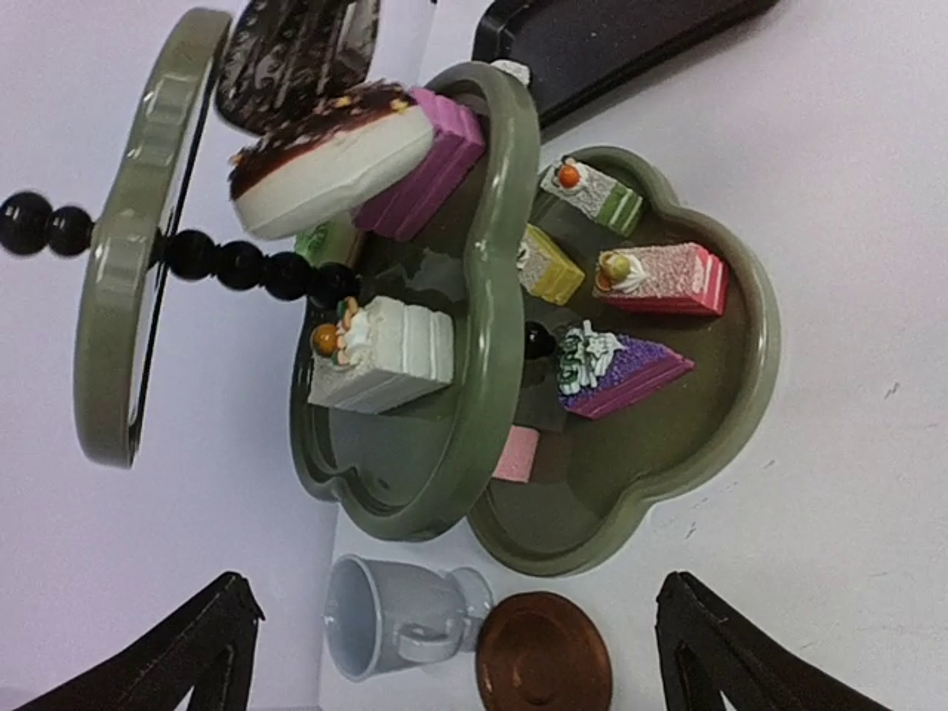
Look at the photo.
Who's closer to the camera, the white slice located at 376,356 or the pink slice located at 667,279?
white slice
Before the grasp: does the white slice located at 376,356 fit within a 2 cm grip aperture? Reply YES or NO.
NO.
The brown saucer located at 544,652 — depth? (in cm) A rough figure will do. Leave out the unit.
26
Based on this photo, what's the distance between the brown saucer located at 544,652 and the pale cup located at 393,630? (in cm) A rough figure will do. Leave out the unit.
9
